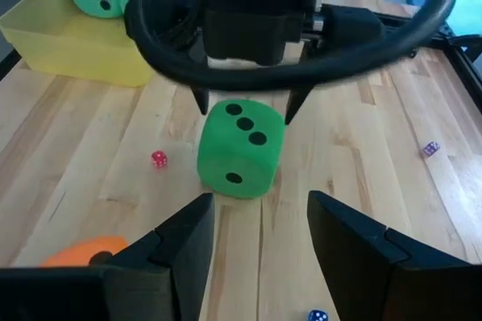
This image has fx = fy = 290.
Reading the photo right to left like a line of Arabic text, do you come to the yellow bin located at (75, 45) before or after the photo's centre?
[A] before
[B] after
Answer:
[B] after
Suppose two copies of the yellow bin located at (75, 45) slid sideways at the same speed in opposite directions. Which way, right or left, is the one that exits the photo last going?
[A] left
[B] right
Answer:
[B] right
